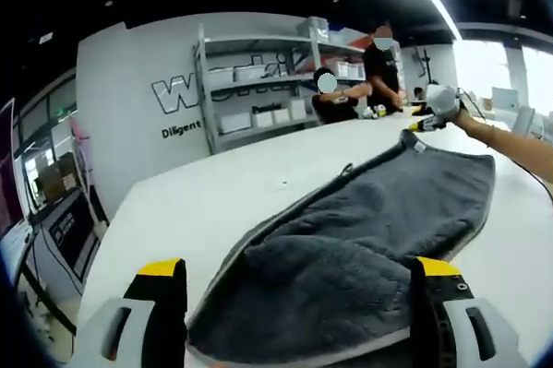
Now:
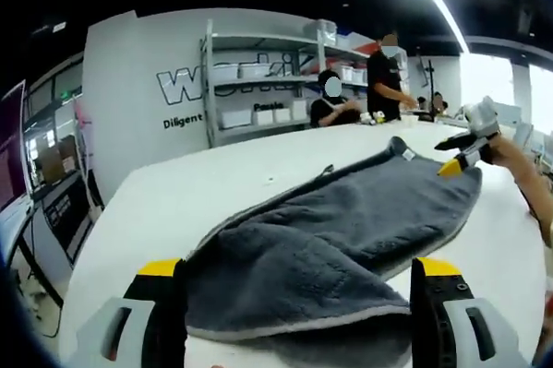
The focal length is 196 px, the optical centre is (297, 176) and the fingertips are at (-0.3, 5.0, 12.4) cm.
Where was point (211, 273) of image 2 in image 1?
[244, 298]
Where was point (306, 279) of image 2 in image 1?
[360, 296]
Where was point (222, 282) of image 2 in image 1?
[258, 308]
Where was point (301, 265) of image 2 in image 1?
[352, 279]
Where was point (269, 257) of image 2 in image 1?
[310, 275]
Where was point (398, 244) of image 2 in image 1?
[437, 243]
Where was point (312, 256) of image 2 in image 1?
[362, 269]
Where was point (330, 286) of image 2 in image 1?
[389, 298]
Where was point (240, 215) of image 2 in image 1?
[264, 227]
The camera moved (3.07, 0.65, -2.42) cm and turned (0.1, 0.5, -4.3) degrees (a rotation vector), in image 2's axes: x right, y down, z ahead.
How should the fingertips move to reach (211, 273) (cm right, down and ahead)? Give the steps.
In image 1: (244, 298)
Lens distortion: too large to triangulate
Depth ≈ 18.3 cm
Right of the camera ≈ -9.4 cm
Down from the camera ≈ 10.7 cm
From the fingertips = (right, down, depth) - fingertips = (-9.4, 10.7, 18.3) - (-0.3, 5.0, 12.4) = (-9.1, 5.7, 5.9) cm
Would the fingertips close on that exact spot? no
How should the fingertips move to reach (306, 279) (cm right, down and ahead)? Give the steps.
In image 1: (360, 296)
Lens distortion: too large to triangulate
Depth ≈ 13.7 cm
Right of the camera ≈ 0.8 cm
Down from the camera ≈ 8.0 cm
From the fingertips = (right, down, depth) - fingertips = (0.8, 8.0, 13.7) - (-0.3, 5.0, 12.4) = (1.1, 3.0, 1.3) cm
Would the fingertips close on that exact spot? no
